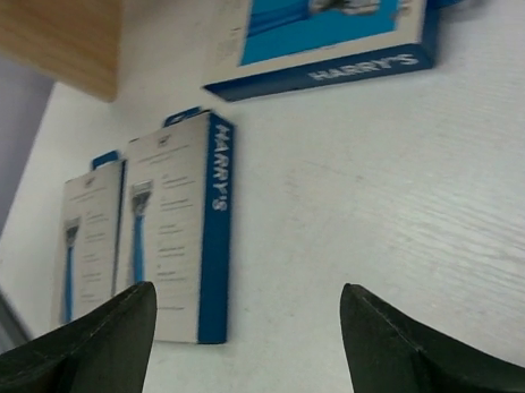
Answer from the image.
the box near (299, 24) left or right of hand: right
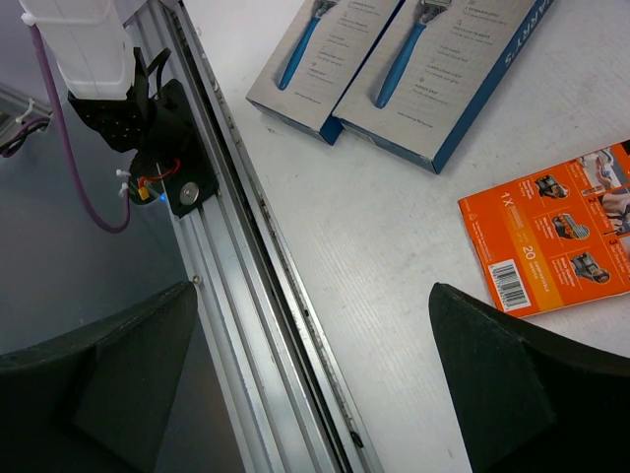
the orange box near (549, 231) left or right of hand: right
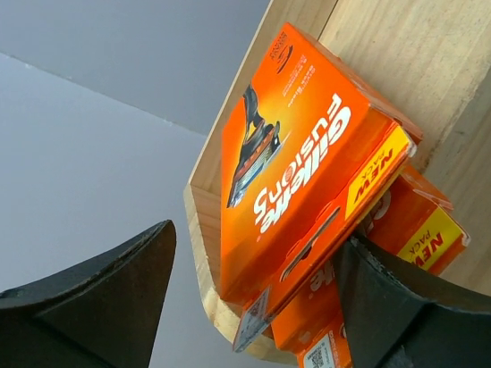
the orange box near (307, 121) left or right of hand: right
